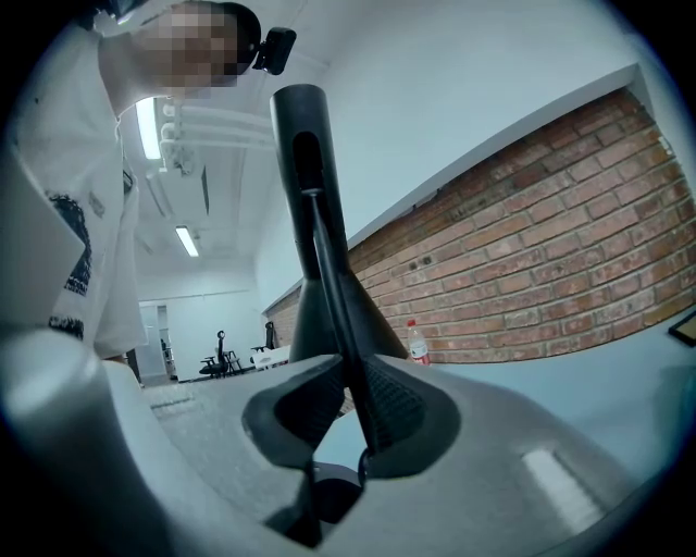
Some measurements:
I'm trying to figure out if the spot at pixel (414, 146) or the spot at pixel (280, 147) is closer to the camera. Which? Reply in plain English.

The closer one is the spot at pixel (280, 147).

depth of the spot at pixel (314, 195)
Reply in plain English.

About 11.4cm from the camera.

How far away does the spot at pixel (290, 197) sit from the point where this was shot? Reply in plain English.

I'd estimate 11.0cm.

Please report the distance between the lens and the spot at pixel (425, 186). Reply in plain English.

Depth: 49.8cm.

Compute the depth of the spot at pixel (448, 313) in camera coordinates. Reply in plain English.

I'd estimate 57.6cm.

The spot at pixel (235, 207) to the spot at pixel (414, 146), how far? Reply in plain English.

289.9cm

